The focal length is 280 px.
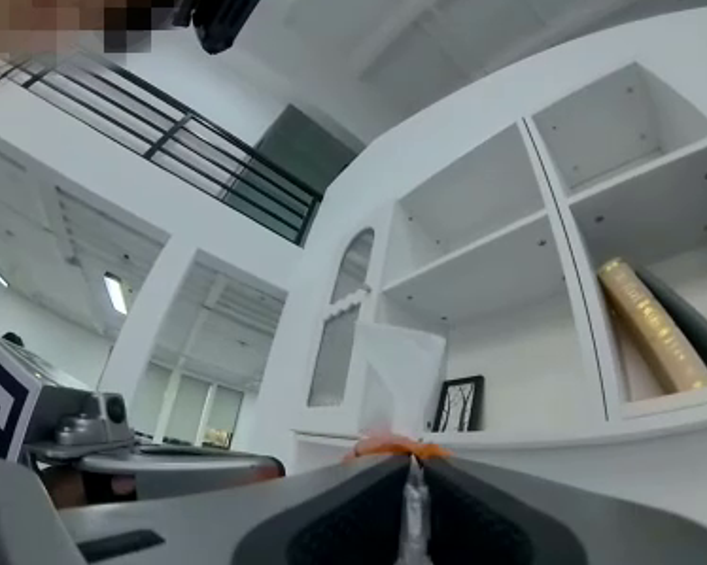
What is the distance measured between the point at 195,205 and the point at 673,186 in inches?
97.96

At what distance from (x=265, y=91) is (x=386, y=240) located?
355.7 centimetres

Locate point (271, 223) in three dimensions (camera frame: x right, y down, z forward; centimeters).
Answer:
(-77.5, -54.6, 271.9)

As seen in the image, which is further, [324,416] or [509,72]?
[509,72]

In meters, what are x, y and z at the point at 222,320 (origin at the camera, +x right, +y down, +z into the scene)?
(-1.485, 0.402, 3.198)

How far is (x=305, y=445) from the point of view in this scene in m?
0.627

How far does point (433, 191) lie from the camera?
0.721 m

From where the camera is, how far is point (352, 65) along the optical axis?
285.5 cm

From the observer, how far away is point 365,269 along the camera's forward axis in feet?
2.486

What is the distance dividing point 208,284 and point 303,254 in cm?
94.6

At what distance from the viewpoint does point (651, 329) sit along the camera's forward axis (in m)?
0.228

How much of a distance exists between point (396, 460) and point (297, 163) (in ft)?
11.681

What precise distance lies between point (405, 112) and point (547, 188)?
3.352 meters

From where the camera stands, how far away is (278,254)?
2285 millimetres

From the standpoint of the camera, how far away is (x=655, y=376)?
257mm

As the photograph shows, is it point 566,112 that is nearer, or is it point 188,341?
point 566,112

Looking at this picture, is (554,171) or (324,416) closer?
(554,171)

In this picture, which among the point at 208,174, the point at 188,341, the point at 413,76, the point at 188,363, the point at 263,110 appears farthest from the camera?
the point at 188,363

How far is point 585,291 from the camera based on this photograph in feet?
0.862

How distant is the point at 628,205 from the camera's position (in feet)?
0.943

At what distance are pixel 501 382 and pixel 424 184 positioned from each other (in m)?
0.525

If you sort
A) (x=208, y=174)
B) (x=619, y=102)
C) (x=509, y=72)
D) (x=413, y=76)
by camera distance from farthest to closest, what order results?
1. (x=413, y=76)
2. (x=208, y=174)
3. (x=509, y=72)
4. (x=619, y=102)

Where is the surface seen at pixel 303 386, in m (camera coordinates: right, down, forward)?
(-0.136, 0.264, 0.722)
